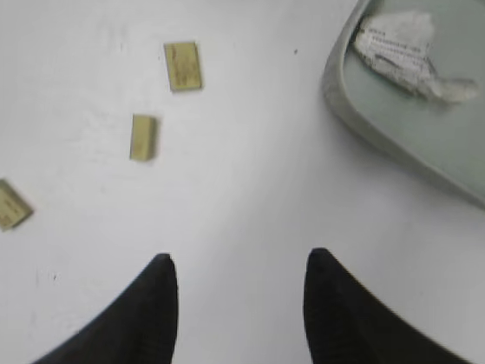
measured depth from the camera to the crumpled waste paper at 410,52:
288 millimetres
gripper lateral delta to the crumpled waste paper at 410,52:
Right by 116 millimetres
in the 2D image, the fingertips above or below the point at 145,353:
Above
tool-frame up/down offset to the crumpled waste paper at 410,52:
Up by 39 millimetres
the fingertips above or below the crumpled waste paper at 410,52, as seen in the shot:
Below
